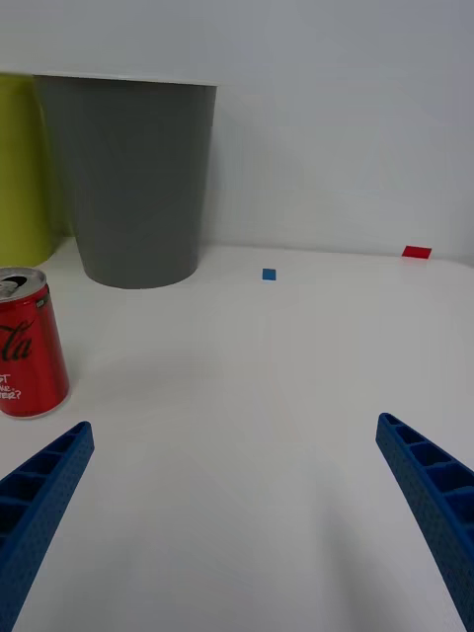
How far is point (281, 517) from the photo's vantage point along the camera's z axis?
0.236 meters

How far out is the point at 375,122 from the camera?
0.537 metres

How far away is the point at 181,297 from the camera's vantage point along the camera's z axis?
1.569 feet

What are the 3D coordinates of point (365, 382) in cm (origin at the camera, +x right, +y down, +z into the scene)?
(12.1, 5.8, 35.3)

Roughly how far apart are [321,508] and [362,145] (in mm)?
500

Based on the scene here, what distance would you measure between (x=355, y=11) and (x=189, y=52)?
0.212 metres

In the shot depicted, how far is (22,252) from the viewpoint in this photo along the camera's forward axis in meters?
0.509

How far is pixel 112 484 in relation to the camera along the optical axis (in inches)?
9.80

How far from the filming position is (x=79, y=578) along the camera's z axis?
0.200 metres

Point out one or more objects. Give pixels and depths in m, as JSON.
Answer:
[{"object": "can", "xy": [27, 344], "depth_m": 0.259}]

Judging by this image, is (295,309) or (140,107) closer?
(140,107)

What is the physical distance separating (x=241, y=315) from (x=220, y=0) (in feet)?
1.274

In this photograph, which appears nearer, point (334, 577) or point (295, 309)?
point (334, 577)

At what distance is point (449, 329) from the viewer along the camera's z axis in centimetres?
44.7

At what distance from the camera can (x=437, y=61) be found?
49.3cm

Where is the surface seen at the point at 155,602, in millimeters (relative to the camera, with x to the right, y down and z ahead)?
(-39, 143, 192)

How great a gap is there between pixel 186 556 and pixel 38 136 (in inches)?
19.60

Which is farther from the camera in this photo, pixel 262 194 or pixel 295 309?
pixel 262 194
